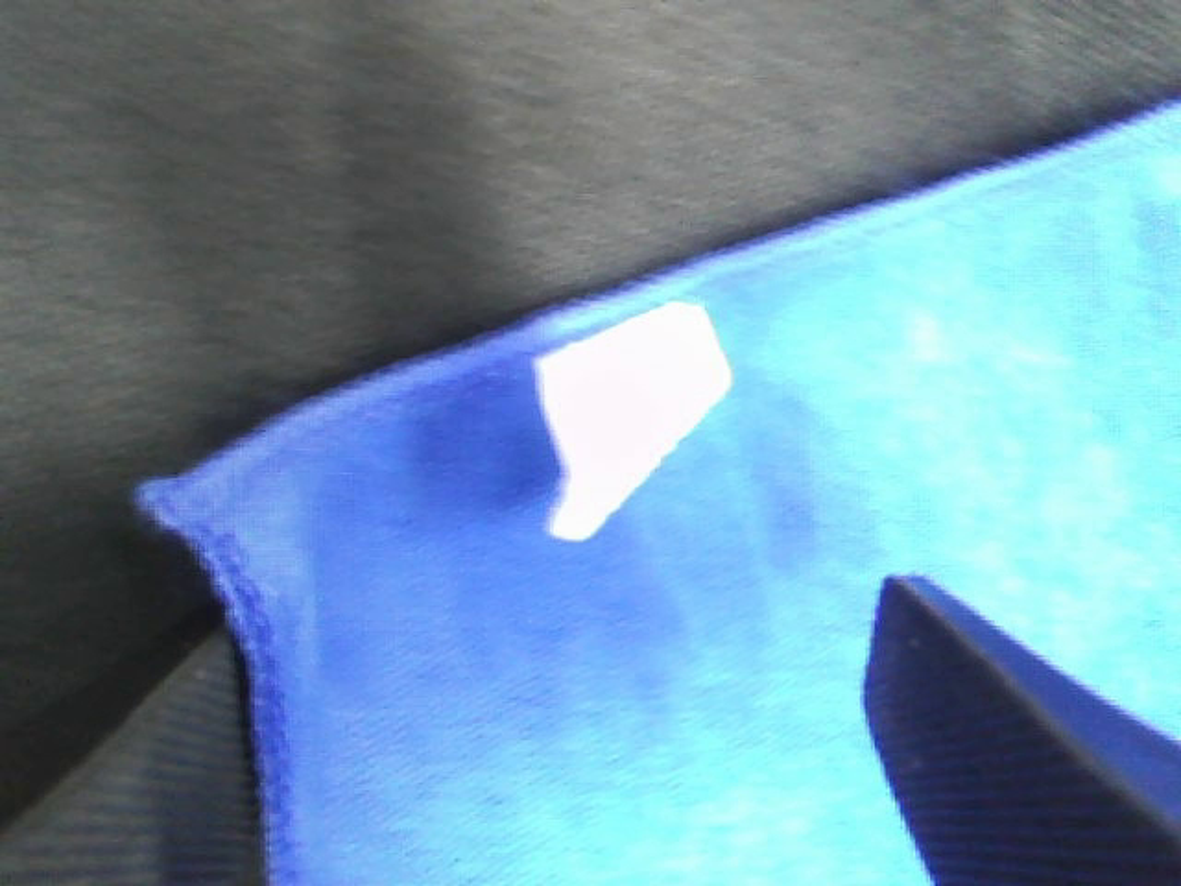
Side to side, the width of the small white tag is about 30 millimeters.
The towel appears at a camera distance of 151 millimeters.
